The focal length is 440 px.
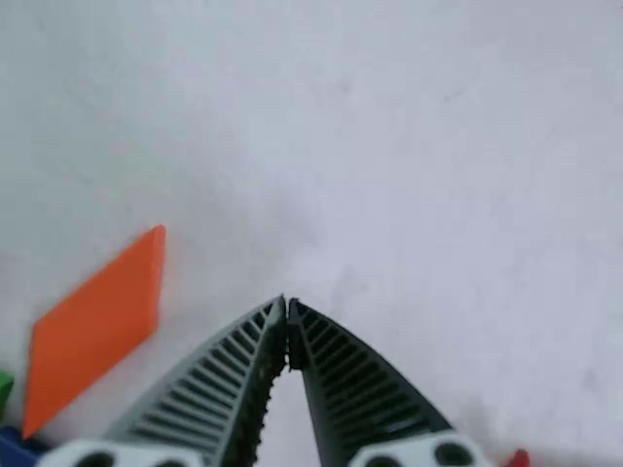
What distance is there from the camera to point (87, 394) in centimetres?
14.0

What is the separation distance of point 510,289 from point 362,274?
5.4 centimetres

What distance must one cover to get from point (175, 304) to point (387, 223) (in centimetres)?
7.6

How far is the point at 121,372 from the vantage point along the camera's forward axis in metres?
0.14

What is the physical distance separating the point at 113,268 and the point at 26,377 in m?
0.04

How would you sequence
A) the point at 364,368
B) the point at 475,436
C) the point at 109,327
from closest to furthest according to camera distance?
the point at 364,368 < the point at 109,327 < the point at 475,436

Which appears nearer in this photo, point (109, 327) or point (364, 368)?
point (364, 368)

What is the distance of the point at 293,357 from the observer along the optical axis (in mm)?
114

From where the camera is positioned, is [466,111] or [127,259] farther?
[466,111]

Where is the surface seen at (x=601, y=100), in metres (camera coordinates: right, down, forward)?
(0.106, -0.049, 0.162)

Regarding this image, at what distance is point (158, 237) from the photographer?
0.450ft

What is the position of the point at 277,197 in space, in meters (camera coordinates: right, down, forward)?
(-0.011, -0.012, 0.148)

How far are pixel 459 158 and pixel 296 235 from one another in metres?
0.06

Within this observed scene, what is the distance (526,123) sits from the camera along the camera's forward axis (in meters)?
0.16

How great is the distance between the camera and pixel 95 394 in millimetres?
141

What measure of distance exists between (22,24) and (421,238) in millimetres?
148

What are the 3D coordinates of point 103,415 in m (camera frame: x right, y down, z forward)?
(-0.066, 0.058, 0.141)

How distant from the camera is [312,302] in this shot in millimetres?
149

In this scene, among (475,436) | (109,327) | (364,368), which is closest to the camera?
(364,368)

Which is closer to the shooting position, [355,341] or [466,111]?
[355,341]

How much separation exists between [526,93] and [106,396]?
176 mm

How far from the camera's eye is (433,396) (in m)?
0.15

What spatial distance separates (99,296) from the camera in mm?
134
